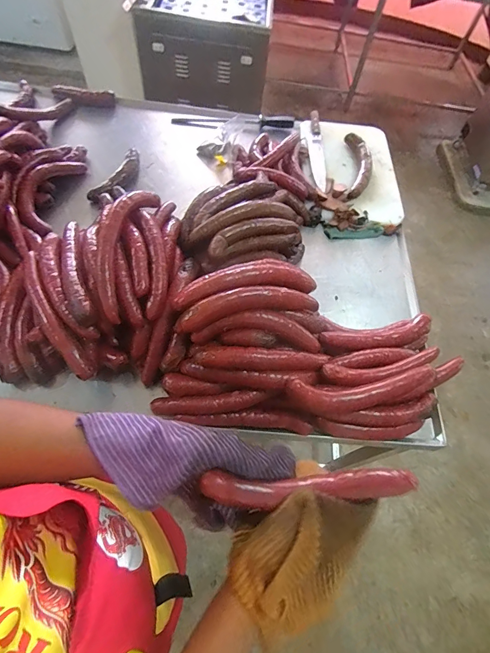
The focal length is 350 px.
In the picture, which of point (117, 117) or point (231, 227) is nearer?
point (231, 227)

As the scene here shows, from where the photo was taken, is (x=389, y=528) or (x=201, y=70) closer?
(x=389, y=528)

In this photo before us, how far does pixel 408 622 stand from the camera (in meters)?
1.276

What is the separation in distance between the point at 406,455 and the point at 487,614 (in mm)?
578

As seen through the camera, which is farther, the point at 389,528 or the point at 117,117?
the point at 389,528

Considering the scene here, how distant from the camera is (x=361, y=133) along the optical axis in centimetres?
119.0

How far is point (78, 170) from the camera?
1.001 metres

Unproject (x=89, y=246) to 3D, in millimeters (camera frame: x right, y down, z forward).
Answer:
(-305, -157, 695)

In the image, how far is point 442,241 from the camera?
7.171ft

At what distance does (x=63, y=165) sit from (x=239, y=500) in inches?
38.14

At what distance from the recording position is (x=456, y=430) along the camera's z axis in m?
1.551

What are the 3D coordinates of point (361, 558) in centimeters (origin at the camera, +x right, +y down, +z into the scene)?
(45.1, 89.5, 135.0)

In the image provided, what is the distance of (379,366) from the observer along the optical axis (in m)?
0.751

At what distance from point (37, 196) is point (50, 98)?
0.489m

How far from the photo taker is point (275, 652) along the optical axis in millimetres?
1182

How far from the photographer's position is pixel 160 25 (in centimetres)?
154.2

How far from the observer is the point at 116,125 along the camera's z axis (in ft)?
3.731

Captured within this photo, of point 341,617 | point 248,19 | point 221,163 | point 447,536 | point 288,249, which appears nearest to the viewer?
point 288,249

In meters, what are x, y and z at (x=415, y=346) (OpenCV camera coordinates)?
(0.408, 0.048, 0.835)

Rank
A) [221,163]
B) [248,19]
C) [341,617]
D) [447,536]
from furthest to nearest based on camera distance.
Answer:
1. [248,19]
2. [447,536]
3. [341,617]
4. [221,163]

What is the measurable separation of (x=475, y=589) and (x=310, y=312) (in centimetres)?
137.5

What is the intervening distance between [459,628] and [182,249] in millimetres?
1631

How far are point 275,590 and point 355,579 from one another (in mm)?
1162
